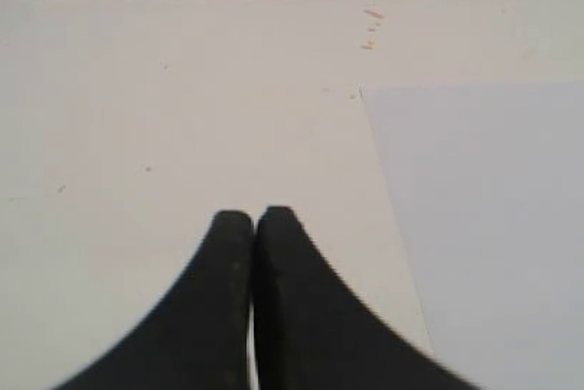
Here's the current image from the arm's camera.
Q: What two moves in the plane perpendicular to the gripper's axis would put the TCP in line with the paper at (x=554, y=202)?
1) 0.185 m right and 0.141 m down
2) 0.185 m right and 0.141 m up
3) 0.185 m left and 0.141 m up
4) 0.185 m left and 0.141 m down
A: 1)
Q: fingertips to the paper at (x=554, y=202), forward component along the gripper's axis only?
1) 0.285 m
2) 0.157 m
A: 1)
